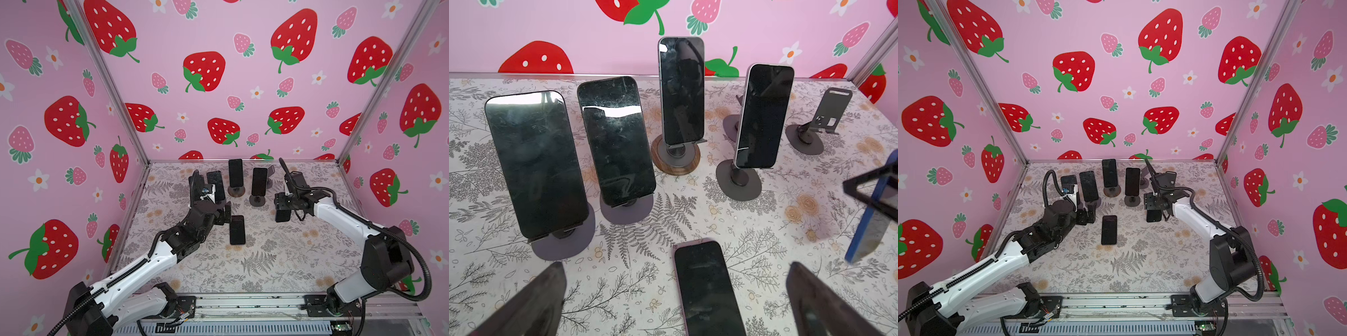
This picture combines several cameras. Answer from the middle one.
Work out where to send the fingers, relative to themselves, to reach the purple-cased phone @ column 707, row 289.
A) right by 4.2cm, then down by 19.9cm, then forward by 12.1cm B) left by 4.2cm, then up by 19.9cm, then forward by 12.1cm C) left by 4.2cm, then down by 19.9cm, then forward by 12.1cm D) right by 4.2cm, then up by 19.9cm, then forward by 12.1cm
A
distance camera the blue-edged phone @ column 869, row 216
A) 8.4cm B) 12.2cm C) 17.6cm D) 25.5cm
D
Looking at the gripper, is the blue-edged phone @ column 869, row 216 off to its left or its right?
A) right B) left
A
